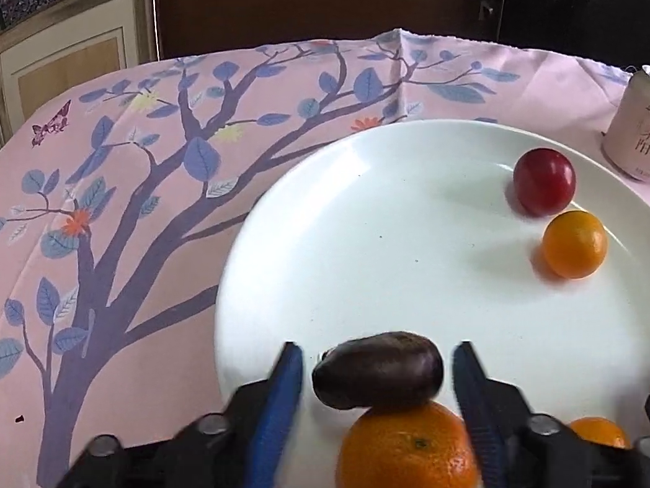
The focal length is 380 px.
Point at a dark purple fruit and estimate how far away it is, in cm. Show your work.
Location: (378, 370)
Edges: (312, 371), (444, 371)
Apparent size = 444 - 312 = 132 px
True size ≈ 3.9 cm
Depth = focal length × true size / apparent size = 380 × 3.9 / 132 = 11.2 cm
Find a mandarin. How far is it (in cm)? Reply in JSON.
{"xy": [406, 470], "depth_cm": 9.7}
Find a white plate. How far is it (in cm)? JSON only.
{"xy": [382, 233], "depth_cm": 20.4}
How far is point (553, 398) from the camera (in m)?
0.153
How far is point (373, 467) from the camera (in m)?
0.099
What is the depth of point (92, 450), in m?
0.058
